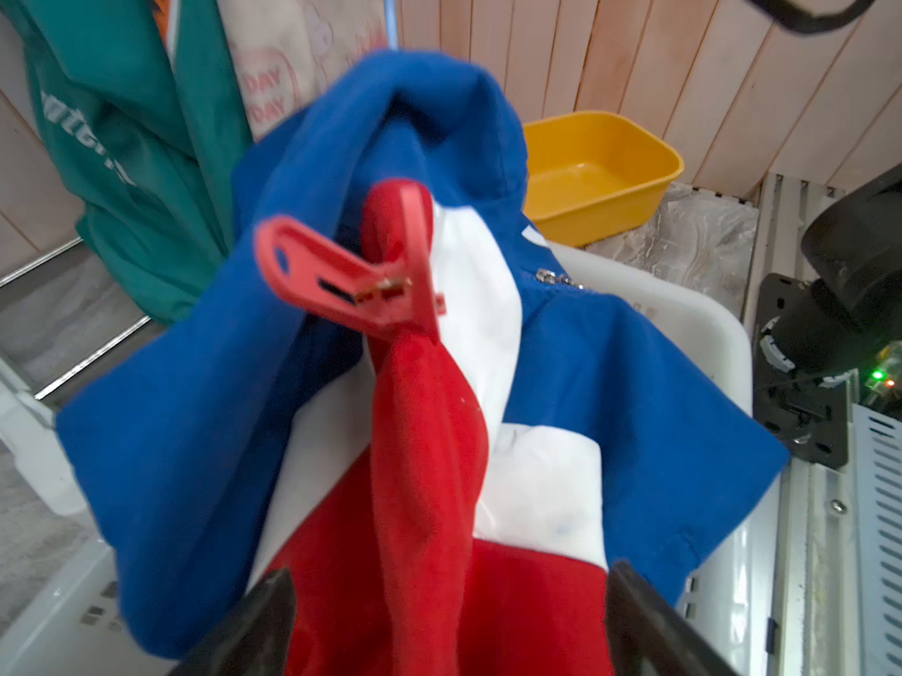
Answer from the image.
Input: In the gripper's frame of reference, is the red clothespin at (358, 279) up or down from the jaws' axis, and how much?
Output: 6.4 cm up
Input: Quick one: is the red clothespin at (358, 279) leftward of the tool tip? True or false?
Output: true
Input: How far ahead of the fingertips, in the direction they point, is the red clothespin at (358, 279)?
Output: 2.0 cm
